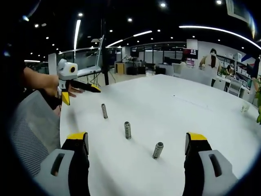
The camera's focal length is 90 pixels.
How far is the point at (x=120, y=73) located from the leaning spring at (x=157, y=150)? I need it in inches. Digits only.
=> 217.1
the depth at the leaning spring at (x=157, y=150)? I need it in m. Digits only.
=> 0.144
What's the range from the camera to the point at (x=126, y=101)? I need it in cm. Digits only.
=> 43.9
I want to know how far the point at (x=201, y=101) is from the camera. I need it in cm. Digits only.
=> 40.1
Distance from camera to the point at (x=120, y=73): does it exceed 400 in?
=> nope
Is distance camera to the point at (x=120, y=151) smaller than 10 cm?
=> nope
